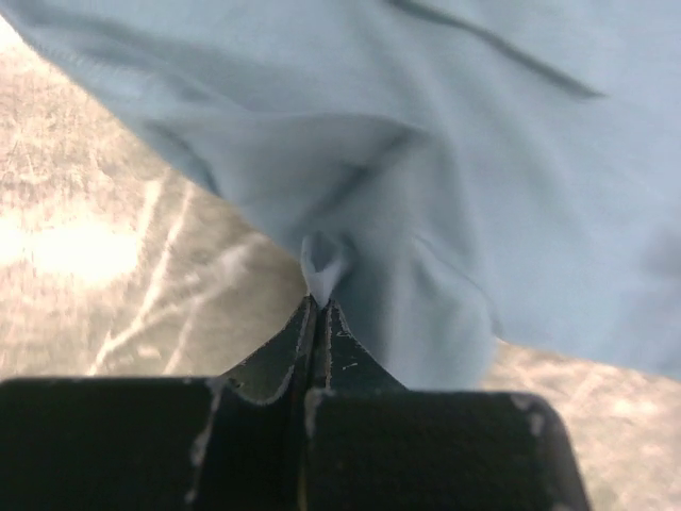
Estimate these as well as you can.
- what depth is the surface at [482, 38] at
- 18.1 centimeters
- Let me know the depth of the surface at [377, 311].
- 20.5 centimeters
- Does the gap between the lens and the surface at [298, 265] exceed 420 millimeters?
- Nope
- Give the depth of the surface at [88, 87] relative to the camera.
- 14.8 centimeters
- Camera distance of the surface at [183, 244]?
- 17.7 centimeters
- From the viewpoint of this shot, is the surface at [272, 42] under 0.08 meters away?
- Nope
